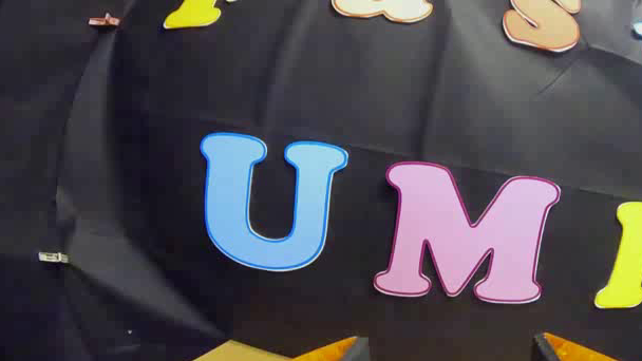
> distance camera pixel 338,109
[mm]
708 mm
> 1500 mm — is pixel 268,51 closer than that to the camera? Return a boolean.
true
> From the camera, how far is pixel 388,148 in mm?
670 mm
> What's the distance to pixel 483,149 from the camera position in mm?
616 mm
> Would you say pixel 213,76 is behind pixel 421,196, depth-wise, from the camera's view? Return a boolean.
true
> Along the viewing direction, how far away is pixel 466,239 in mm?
616 mm
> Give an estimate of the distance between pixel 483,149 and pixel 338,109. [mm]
319 mm
